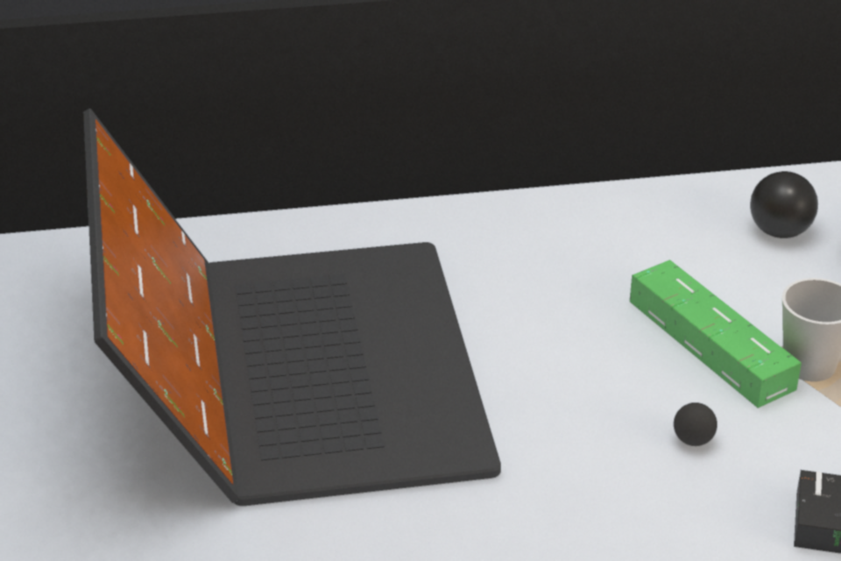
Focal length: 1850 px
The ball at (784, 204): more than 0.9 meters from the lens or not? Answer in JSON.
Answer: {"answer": true}
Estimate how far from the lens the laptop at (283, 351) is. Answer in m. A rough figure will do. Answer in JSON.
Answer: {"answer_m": 1.8}
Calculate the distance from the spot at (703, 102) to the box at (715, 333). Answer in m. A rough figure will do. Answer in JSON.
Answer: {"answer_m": 0.6}
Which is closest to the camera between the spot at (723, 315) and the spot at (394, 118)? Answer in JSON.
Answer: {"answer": "spot at (723, 315)"}
